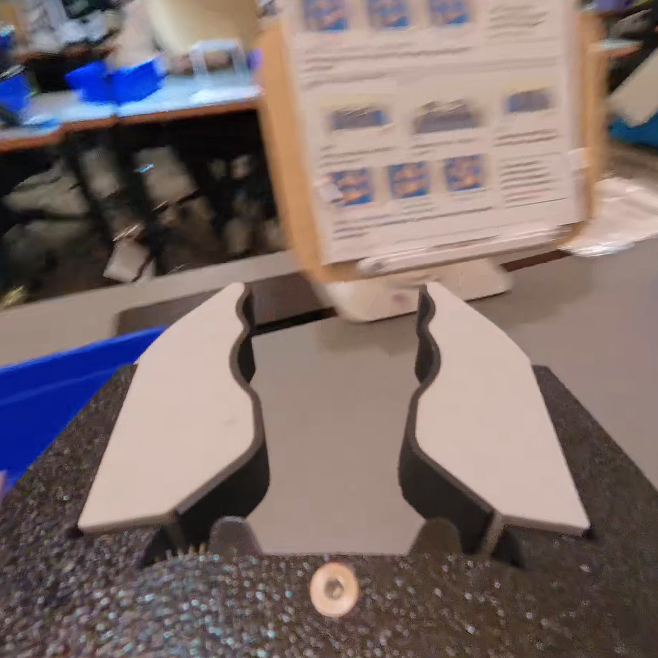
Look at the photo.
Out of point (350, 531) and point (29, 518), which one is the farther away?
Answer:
Point (350, 531) is deeper.
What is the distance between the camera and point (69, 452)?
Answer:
It's roughly 7.2 centimetres from the lens.
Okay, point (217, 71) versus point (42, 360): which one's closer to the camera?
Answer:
It's point (42, 360).
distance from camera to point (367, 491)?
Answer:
It's about 31.6 centimetres away.
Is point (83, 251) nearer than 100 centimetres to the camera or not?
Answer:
no
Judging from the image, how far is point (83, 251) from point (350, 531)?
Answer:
Close to 235.8 centimetres.
